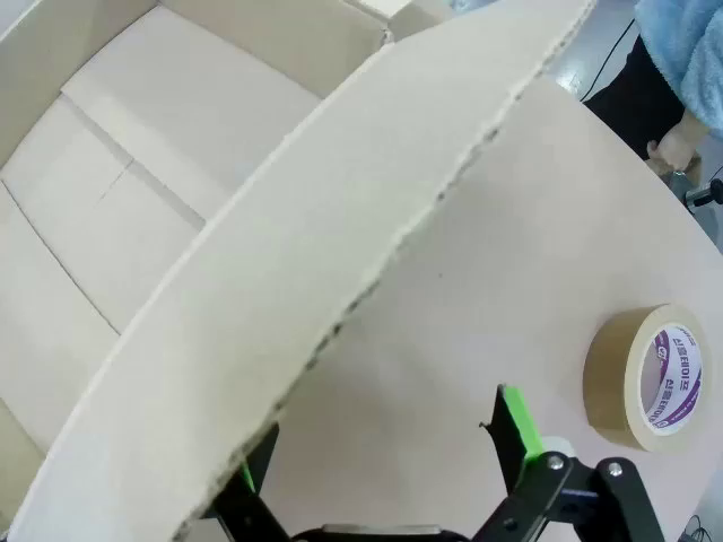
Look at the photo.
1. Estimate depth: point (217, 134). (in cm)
26.6 centimeters
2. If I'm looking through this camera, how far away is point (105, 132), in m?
0.258 meters
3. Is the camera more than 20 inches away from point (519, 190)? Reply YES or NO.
NO
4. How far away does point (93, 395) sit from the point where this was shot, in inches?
5.4 inches
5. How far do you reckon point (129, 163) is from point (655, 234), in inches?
17.5 inches
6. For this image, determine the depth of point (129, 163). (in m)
0.257 meters
